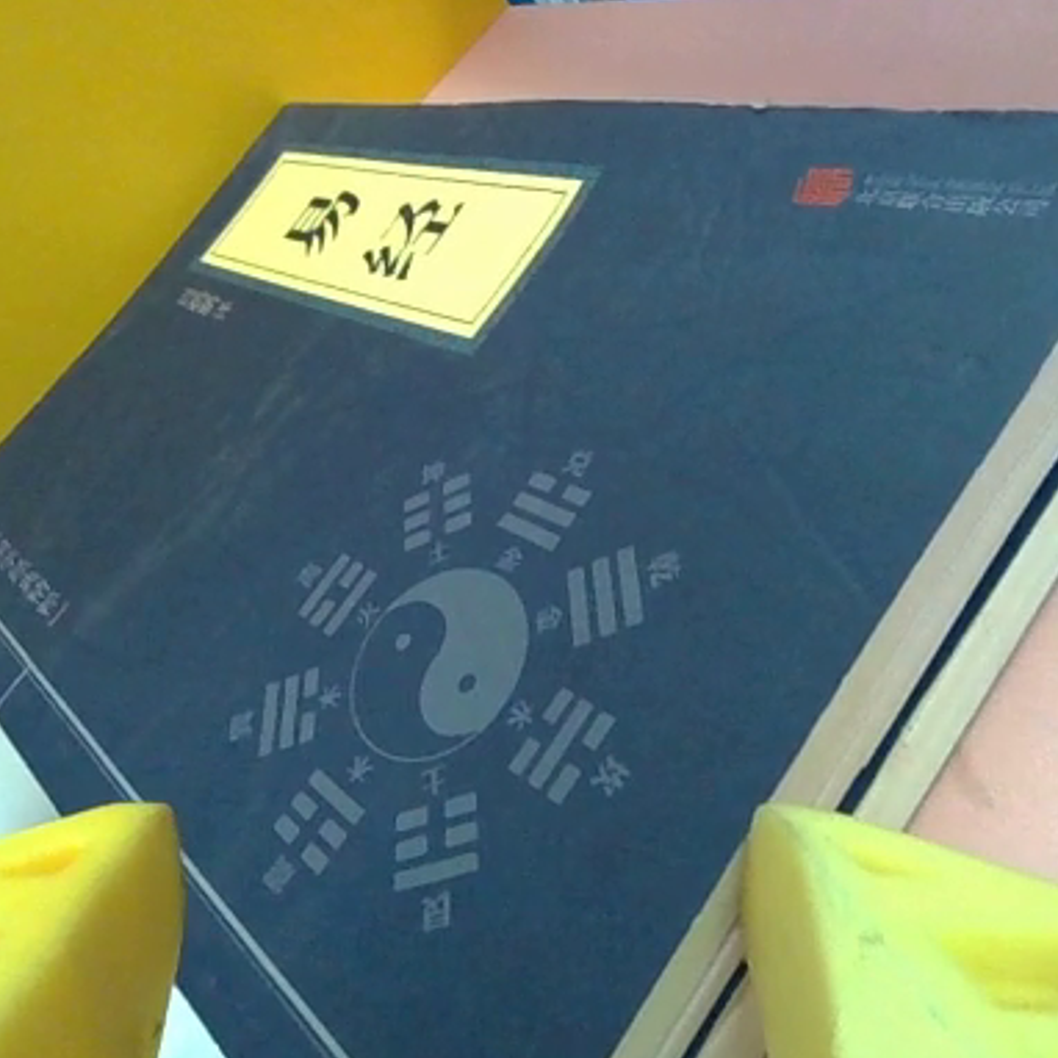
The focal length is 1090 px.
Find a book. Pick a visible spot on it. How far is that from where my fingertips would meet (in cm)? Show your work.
Where the fingertips would meet: at (464, 857), depth ≈ 9.4 cm
Book: at (560, 483), depth ≈ 12.9 cm
Ahead = object depth − fingertip depth = 12.9 − 9.4 = 3.5 cm
Right of the fingertips ≈ 1.2 cm
Down from the fingertips ≈ -3.2 cm
Distance = √(ahead² + right² + down²) = √(3.5² + 1.2² + (-3.2)²) = 4.9 cm
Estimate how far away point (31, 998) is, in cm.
6.4
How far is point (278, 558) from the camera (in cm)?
15.2
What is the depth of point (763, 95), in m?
0.191
